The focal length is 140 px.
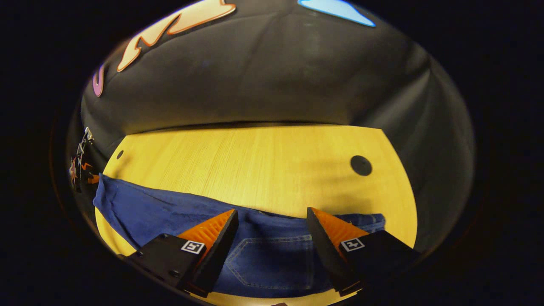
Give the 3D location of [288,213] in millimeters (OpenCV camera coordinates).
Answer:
(24, 98, 189)

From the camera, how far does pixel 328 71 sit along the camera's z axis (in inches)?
7.64

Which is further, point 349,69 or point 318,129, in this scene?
point 318,129

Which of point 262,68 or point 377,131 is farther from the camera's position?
point 377,131

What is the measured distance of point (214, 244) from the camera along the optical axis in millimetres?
71

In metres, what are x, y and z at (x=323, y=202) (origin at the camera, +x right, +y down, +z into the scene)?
(0.082, 0.085, 0.196)

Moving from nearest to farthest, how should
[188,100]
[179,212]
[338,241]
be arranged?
1. [338,241]
2. [179,212]
3. [188,100]

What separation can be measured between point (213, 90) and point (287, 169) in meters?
0.24

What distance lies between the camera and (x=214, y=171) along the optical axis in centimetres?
24.7

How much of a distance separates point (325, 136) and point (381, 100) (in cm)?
18.8

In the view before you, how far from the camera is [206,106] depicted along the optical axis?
277 mm

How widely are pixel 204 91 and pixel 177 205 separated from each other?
0.881 feet

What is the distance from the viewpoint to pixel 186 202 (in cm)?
19.6

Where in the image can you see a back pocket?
[272, 264]

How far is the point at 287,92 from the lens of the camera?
0.810 feet

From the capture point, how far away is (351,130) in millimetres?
309

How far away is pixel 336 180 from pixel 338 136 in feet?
0.43

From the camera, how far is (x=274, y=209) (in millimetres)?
195

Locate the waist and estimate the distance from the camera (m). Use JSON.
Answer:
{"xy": [361, 219], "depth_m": 0.165}
